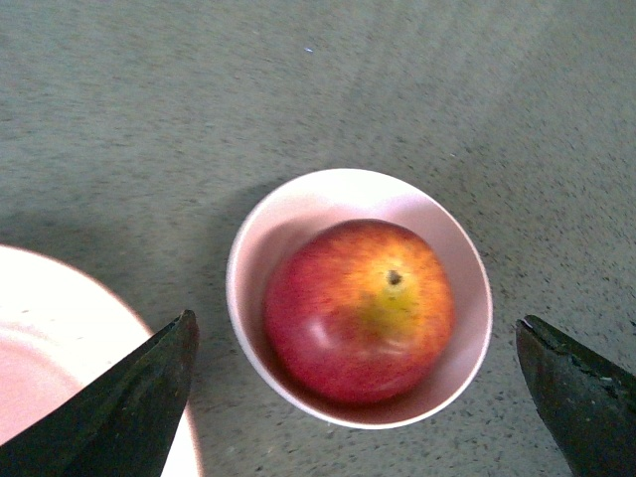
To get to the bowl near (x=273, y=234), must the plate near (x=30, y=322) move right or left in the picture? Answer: right
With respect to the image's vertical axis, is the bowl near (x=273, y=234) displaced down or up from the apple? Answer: up
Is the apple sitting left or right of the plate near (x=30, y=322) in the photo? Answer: right
